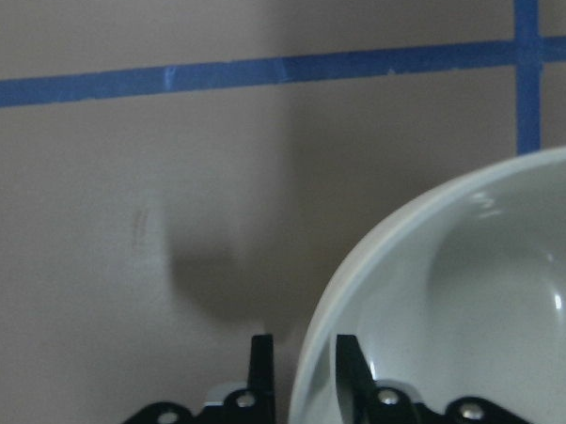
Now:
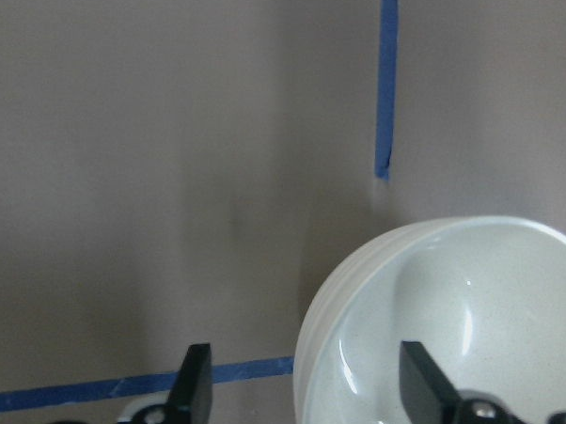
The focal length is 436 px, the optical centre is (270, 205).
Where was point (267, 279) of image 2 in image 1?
out of view
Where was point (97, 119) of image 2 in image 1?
out of view
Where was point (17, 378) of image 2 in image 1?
out of view
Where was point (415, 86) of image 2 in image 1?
out of view
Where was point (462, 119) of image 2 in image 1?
out of view
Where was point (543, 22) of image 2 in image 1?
out of view
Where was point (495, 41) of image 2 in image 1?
out of view
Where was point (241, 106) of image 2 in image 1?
out of view
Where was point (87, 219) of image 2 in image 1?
out of view
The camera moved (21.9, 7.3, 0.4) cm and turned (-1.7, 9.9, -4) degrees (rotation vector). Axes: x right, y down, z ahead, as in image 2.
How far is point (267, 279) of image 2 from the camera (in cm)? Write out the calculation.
Same point in image 1: out of view, so can't triangulate
Estimated depth ≈ 24.6 cm
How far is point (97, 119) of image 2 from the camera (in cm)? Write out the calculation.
Same point in image 1: out of view, so can't triangulate
Estimated depth ≈ 21.4 cm
